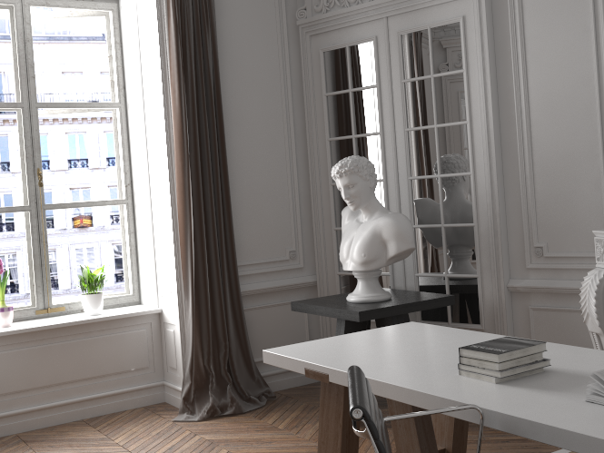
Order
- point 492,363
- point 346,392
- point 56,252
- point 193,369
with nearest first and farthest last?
point 492,363, point 346,392, point 193,369, point 56,252

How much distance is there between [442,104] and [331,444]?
2663 millimetres

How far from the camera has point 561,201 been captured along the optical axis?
191 inches

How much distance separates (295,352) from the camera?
11.8 ft

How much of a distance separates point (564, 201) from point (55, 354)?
3.48m

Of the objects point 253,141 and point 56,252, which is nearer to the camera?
point 253,141

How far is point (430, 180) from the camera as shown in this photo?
5.40 m

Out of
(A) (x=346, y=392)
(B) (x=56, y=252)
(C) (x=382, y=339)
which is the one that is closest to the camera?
(A) (x=346, y=392)

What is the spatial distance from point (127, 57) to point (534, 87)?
117 inches

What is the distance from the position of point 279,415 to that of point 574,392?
2.99m

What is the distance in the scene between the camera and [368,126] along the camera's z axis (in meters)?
5.71

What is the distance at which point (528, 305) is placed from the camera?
16.6 ft

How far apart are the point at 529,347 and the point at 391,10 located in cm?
322

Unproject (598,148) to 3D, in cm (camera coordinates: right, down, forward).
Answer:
(173, -46, 469)

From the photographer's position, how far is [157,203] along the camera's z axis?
5768mm

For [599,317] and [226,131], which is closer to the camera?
[599,317]

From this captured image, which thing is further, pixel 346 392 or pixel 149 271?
pixel 149 271

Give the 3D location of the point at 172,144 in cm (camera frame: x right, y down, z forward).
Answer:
(-90, -57, 556)

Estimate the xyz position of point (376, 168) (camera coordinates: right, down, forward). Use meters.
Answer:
(0.53, -0.41, 5.69)

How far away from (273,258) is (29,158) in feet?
6.24

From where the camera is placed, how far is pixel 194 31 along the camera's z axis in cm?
558

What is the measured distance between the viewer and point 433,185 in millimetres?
5390

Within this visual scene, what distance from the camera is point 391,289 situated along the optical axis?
18.3 feet
